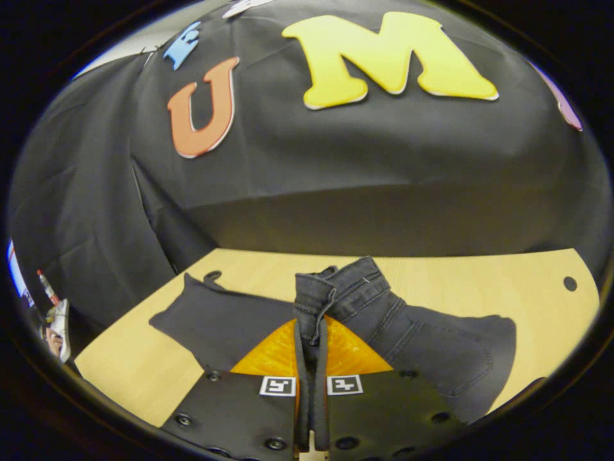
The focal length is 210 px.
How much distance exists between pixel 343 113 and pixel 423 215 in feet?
1.273

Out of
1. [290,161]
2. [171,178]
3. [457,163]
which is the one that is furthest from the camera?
[171,178]

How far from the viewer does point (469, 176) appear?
1.339ft

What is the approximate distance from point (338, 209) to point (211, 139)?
0.579 metres

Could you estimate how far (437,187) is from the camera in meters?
0.464

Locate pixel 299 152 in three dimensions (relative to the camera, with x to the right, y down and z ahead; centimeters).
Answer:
(-2.4, -26.4, 57.2)

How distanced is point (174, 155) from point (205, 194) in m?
0.300

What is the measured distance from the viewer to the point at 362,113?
45.5 centimetres

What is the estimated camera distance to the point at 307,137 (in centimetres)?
54.0

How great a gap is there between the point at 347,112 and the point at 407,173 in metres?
0.250

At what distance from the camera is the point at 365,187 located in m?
0.537

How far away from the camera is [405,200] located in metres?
0.514

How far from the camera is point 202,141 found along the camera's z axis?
68.8 cm

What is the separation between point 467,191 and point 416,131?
9.06 inches

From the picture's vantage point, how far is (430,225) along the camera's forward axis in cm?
51.8

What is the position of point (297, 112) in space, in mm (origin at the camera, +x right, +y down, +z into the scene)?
(-30, -391, 510)

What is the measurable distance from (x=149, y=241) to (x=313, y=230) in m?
1.155

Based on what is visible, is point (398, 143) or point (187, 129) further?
point (187, 129)

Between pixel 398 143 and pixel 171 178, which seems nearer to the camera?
pixel 398 143

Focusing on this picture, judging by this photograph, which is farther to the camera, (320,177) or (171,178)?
(171,178)

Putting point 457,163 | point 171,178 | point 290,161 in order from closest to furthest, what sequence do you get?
point 457,163, point 290,161, point 171,178

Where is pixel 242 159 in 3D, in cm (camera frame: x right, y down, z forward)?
(-22.5, -28.4, 65.9)

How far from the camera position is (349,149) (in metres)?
0.524
